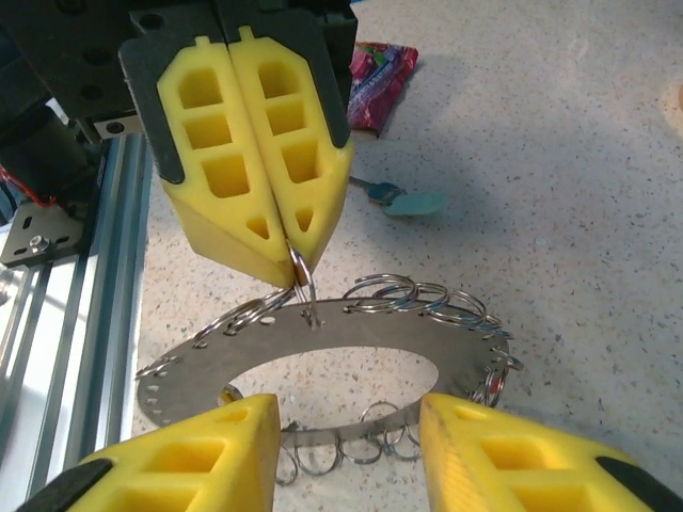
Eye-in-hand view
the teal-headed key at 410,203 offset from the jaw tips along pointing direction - 9 in
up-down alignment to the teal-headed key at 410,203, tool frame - down by 1 in
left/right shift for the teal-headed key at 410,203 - right by 2 in
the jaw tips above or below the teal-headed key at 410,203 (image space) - below
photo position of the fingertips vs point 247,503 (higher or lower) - higher
